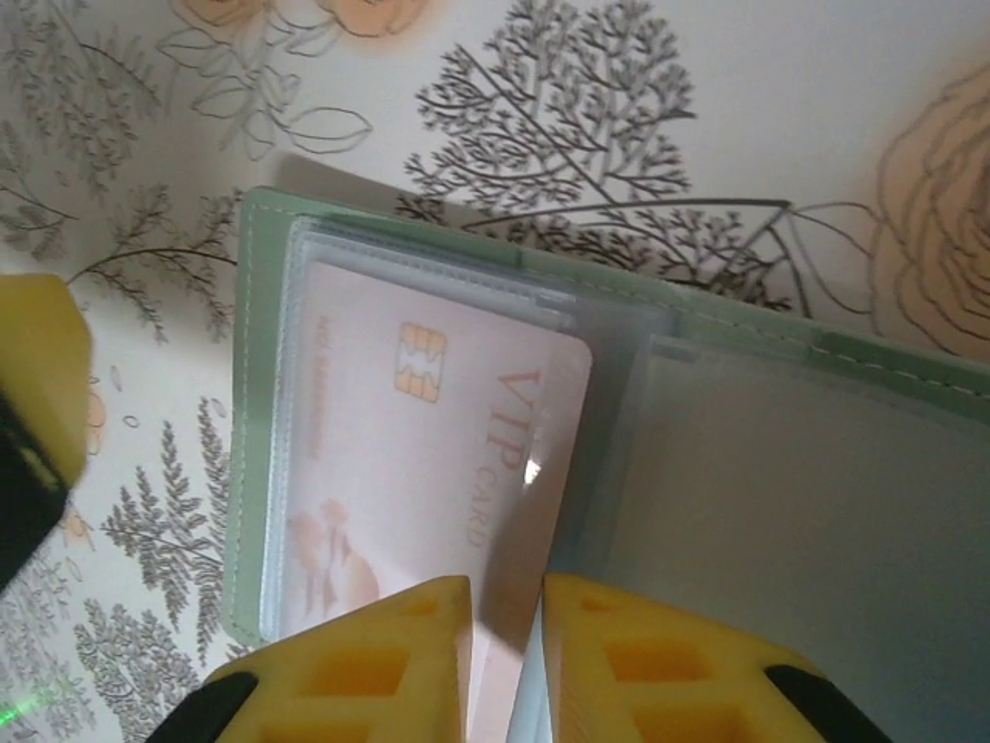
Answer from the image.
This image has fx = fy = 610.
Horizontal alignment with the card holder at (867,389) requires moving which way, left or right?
right

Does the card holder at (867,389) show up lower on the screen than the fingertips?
no

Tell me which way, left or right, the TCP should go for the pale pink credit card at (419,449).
left

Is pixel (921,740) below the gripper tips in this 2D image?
yes

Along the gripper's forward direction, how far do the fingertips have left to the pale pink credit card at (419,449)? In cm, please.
about 2.3 cm

